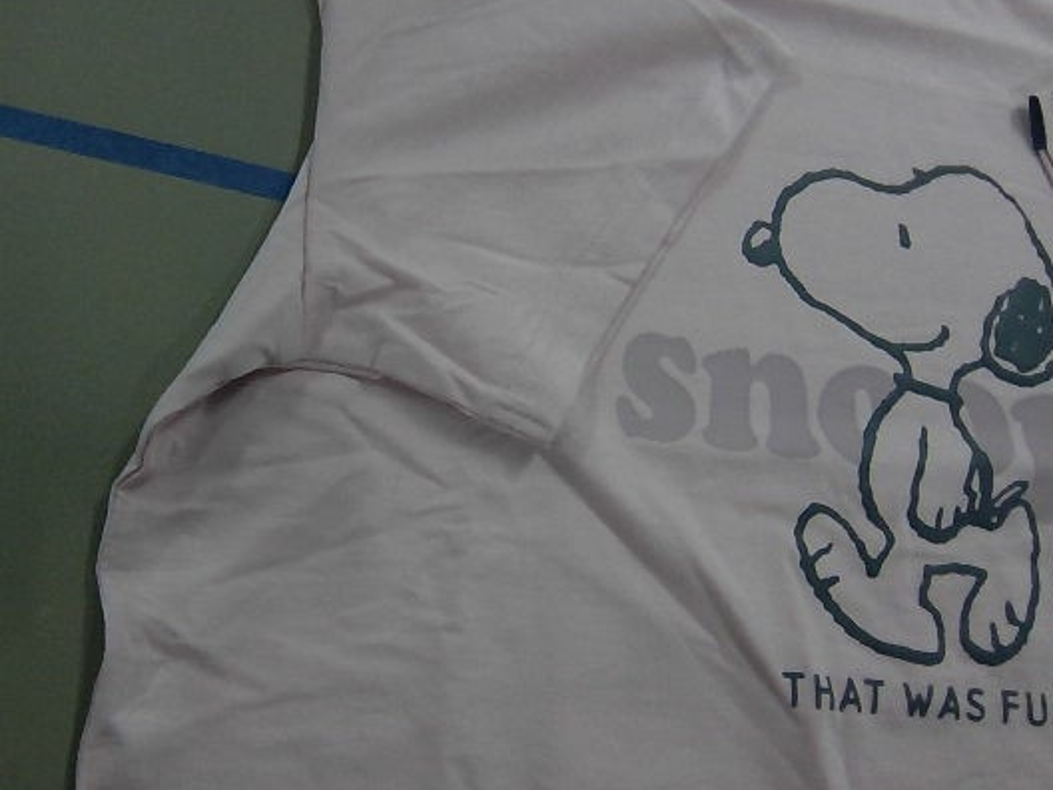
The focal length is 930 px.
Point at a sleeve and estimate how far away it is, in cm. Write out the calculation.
Location: (537, 92)
Edges: (312, 166), (701, 184)
Size in pixels = √((701 − 312)² + (184 − 166)²) = 389 px
Physical size ≈ 13.0 cm
Distance = focal length × physical size ÷ size in pixels = 930 × 13.0 ÷ 389 = 31.1 cm
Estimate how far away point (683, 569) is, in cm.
28.2
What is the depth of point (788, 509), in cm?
29.2
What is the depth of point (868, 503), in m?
0.297
